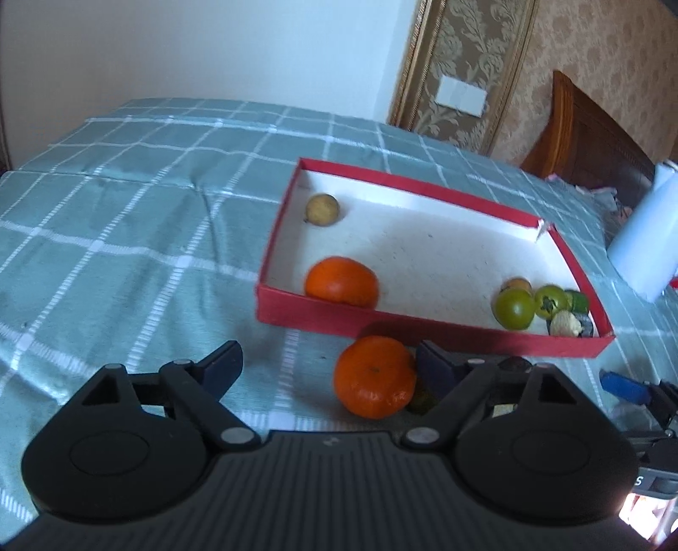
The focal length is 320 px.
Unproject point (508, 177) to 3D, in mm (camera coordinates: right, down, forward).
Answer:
(363, -184, 552)

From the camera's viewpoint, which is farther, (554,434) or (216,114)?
(216,114)

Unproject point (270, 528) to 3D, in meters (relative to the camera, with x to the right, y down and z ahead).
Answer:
(-0.009, 0.040, 0.035)

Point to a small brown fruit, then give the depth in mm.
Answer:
[323, 209], 265 mm

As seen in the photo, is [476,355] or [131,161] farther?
[131,161]

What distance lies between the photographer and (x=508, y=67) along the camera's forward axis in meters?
0.720

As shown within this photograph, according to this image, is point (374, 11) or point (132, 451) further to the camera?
point (374, 11)

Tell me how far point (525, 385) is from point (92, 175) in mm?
427

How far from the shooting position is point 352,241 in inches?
10.72

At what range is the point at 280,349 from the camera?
7.21 inches

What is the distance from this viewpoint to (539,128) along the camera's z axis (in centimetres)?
94.3

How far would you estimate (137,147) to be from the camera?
35.0cm

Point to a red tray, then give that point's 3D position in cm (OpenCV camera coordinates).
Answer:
(335,317), at (0.3, 2.9, 18.1)

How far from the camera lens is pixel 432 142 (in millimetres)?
585

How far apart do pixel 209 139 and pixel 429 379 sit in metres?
0.414

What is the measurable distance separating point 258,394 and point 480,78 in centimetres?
98.7

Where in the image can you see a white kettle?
(644, 237)

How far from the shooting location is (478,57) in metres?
0.691

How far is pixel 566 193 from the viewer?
637mm

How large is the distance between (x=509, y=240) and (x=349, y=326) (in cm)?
26.2
